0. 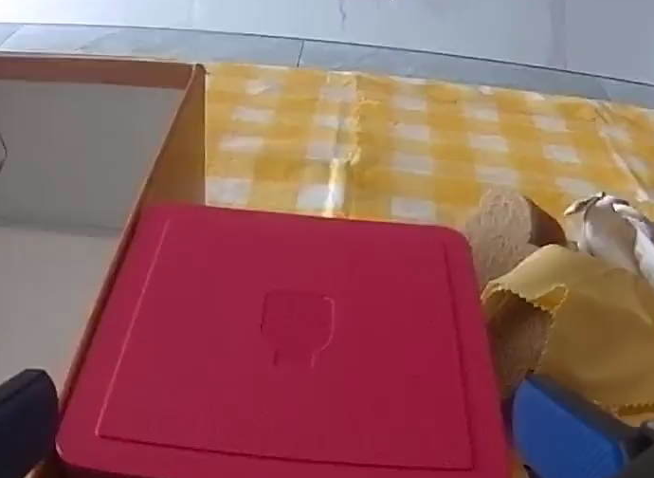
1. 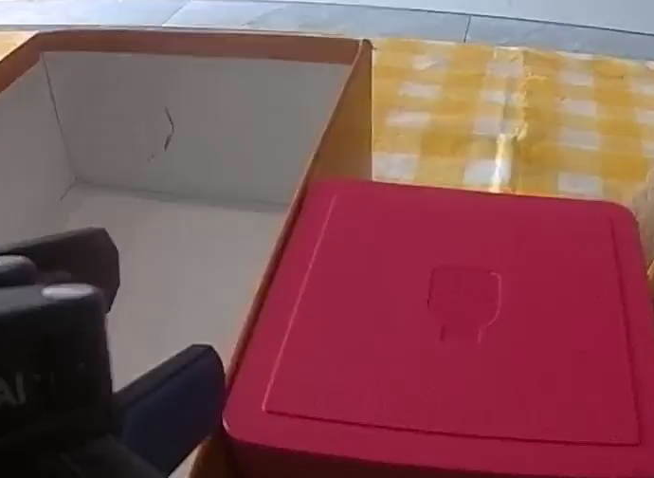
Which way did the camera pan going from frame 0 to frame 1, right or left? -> left
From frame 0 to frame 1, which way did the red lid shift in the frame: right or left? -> right
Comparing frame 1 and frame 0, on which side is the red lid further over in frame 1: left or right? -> right
